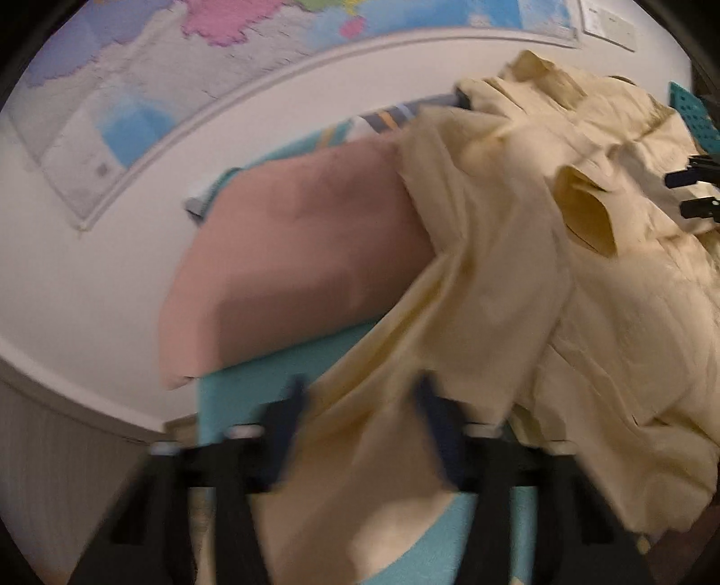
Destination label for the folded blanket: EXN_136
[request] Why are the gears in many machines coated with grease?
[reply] Grease reduces friction and wear between the gear teeth as they move.
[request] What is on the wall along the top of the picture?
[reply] A colourful map
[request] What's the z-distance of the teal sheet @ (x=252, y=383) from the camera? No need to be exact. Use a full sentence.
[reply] From the viewpoint of this photo, the teal sheet @ (x=252, y=383) is 192 millimeters away.
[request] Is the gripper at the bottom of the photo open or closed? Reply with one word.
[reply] Open
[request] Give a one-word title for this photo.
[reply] Bedding
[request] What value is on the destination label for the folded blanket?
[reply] The destination label for the folded blanket is EXN_136.
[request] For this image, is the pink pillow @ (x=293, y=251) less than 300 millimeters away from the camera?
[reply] Yes
